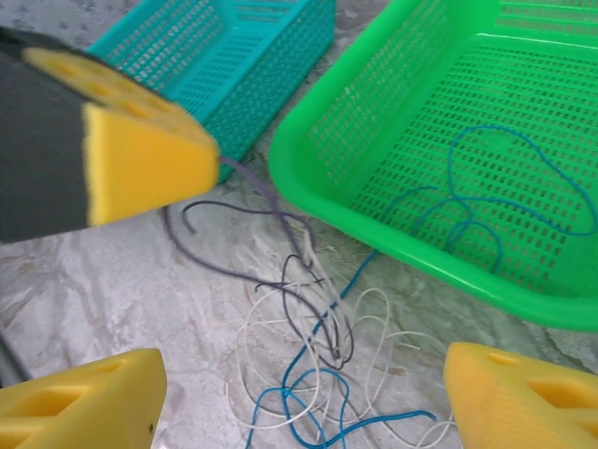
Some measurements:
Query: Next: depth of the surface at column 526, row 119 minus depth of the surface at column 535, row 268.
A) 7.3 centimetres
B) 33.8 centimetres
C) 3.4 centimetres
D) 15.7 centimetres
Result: A) 7.3 centimetres
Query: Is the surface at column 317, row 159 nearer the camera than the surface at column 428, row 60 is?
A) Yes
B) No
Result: A) Yes
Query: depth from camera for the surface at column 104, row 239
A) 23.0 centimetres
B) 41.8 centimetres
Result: B) 41.8 centimetres
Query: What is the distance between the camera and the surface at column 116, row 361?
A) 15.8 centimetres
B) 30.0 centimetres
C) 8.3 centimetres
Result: C) 8.3 centimetres
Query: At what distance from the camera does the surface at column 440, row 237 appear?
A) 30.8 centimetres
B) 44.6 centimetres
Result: A) 30.8 centimetres
